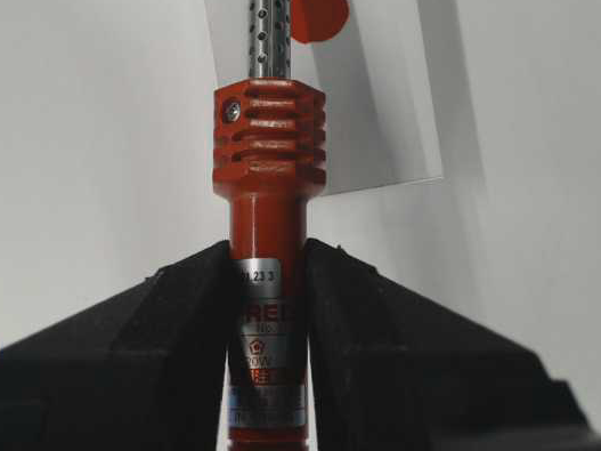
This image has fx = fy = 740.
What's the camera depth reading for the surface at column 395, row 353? 8.6 centimeters.
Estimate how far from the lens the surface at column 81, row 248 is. 21.6 centimeters.
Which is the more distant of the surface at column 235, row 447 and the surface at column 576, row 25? The surface at column 576, row 25.
